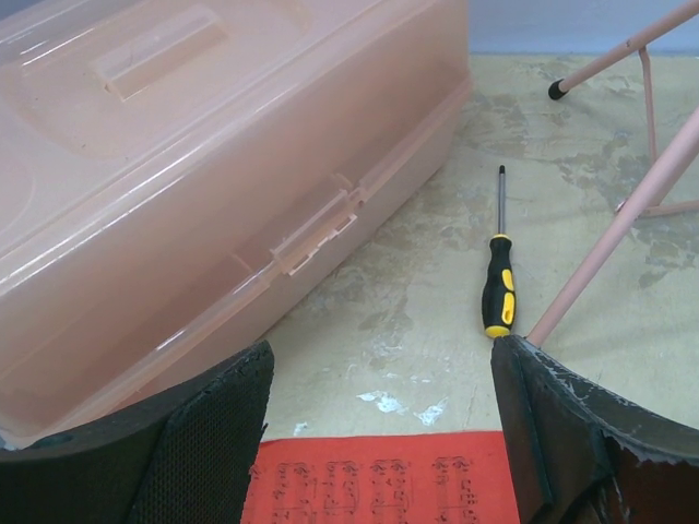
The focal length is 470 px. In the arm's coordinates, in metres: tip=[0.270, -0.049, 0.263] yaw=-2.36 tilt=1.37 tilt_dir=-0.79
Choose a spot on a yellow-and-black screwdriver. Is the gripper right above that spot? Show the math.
Yellow-and-black screwdriver: at (498, 297)
Going straight down, the gripper lands at: (400, 465)
Offset right in the picture ≈ 0.083 m
Offset up in the picture ≈ 0.130 m
Picture right, in the arm's axes = (cos(yaw), sin(yaw)) = (cos(-2.36), sin(-2.36)) = (-0.710, -0.704)
Picture up, in the arm's axes = (-sin(yaw), cos(yaw)) = (0.704, -0.710)
Move = offset right * picture right + offset up * picture up = 0.083 * (-0.710, -0.704) + 0.130 * (0.704, -0.710) = (0.033, -0.151) m
Goal = tip + move = (0.270, -0.049) + (0.033, -0.151) = (0.303, -0.200) m
Length of the move = sqrt(0.033^2 + (-0.151)^2) = 0.155 m
Lined up (within 0.02 m)? 0.155 >= 0.02, so no
